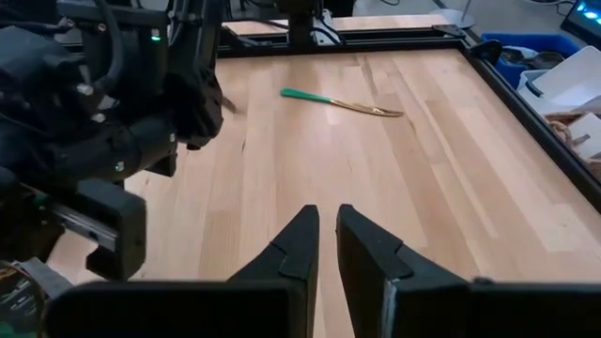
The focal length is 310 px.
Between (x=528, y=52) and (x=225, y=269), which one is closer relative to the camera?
(x=225, y=269)

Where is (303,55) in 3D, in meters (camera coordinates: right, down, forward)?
(0.009, -0.252, 0.684)

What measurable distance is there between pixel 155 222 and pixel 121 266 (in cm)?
25.7

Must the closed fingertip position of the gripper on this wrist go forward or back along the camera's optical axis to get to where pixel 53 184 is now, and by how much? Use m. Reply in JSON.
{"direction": "forward", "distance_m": 0.056}

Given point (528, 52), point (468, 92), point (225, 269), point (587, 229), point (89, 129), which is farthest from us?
point (528, 52)

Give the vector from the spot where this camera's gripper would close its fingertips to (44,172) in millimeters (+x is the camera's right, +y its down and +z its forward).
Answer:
(-148, -16, 55)

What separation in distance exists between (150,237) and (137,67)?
0.241 metres

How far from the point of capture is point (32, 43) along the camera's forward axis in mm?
158

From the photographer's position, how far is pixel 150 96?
240 millimetres

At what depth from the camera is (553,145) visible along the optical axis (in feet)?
1.529

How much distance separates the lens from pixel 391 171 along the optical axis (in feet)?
1.493

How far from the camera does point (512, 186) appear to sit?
0.433m

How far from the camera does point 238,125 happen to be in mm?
529

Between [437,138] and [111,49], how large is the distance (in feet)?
1.513

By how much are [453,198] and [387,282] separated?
16.06 inches

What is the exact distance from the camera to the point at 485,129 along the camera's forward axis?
0.515m

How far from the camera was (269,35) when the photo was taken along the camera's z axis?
0.702 meters

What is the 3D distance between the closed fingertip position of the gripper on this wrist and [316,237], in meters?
0.030

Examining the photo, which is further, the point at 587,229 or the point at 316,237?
the point at 587,229

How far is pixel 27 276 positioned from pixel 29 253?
0.085 meters

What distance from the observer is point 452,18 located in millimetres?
2713

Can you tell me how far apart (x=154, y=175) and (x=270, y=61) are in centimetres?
36.0

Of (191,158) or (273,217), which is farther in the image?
(191,158)

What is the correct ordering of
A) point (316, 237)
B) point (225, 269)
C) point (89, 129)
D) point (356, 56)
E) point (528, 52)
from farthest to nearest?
point (528, 52) → point (356, 56) → point (225, 269) → point (89, 129) → point (316, 237)

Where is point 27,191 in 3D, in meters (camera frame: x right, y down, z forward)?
(-0.143, 0.012, 0.160)

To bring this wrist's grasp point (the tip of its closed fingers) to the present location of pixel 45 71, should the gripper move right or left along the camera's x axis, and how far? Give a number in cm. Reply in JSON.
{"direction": "left", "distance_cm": 14.4}

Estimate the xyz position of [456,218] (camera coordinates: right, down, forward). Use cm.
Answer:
(20.6, 6.5, 40.0)
